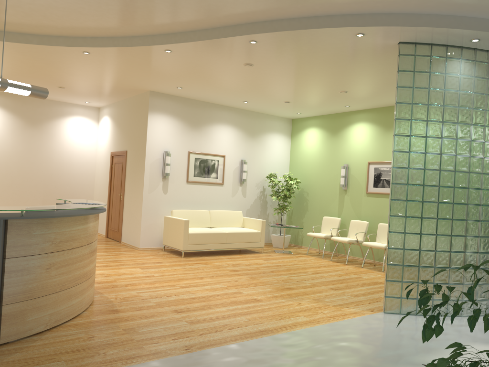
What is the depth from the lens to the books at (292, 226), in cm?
978.1
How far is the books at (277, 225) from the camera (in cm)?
988.1
